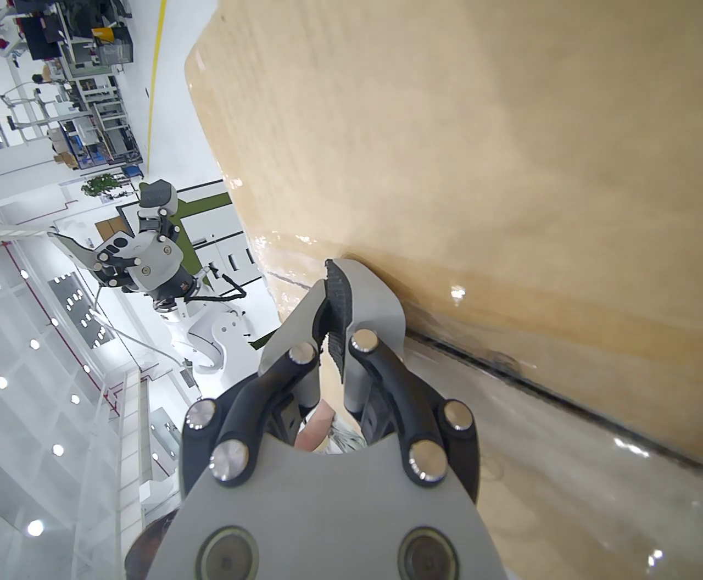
From the lens, point <55, 317> is about 476.9 cm away.
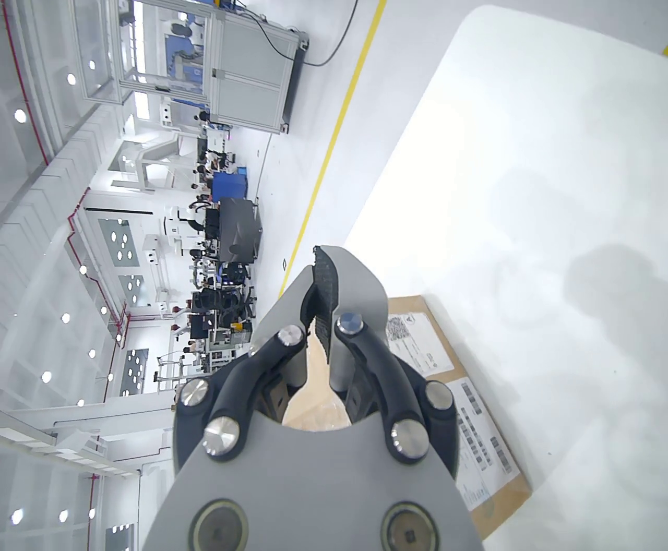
From the lens, point <145, 442> is about 517.7 cm away.
